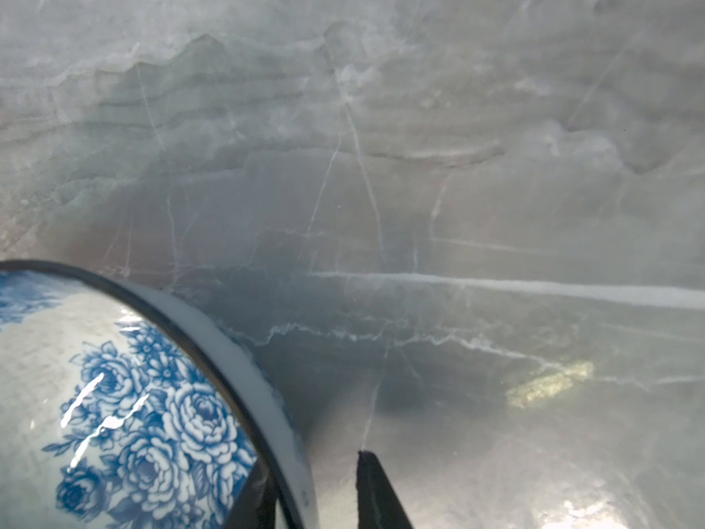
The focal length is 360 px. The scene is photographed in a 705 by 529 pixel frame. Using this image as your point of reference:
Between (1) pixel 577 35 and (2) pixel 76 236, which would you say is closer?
(1) pixel 577 35

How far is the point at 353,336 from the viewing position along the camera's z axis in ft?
0.365

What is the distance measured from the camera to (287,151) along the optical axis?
112 millimetres

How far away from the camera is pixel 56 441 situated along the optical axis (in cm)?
10.4

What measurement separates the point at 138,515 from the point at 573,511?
0.131 m

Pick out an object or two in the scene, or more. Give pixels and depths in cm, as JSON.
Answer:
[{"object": "white-blue floral bowl", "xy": [40, 427], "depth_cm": 10.0}]

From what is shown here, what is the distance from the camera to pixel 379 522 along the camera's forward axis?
0.069 meters

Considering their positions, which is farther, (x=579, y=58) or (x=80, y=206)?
(x=80, y=206)

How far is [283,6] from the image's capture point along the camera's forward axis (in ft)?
0.362

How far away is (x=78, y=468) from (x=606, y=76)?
0.187 meters

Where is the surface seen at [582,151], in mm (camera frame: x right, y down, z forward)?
(59, -28, 100)

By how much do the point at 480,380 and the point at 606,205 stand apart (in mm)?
54

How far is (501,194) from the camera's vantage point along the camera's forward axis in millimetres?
103

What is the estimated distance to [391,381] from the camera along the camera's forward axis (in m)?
0.110

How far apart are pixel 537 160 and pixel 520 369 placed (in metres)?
0.054

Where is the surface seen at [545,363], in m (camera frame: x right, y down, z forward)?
(0.052, 0.025, 0.104)

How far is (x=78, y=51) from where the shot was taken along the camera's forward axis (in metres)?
0.123
